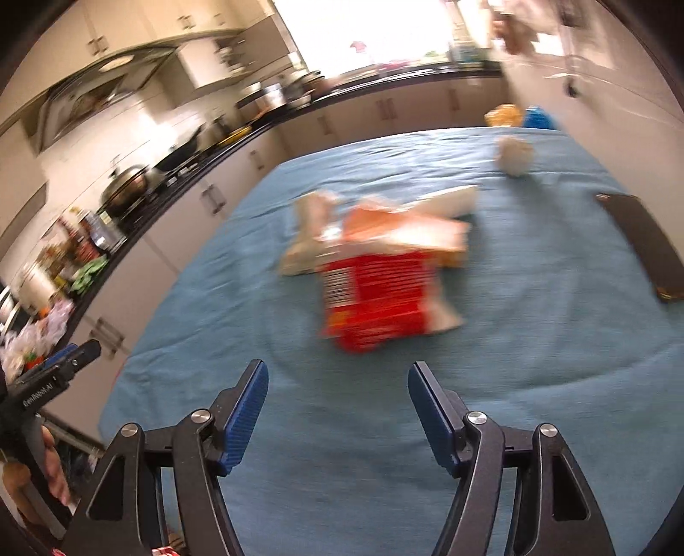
The Euclidean distance from the paper wad near <515, 156> to the red carton near <381, 295> measures 25.6 cm.
The camera sees the white wrapper near <307, 240> at a depth of 26.2 cm.
The actual distance between the spot at <186, 205> and the white wrapper near <307, 240> is close to 100.7 cm.
The red carton near <381, 295> has a depth from the camera of 20.1 cm.
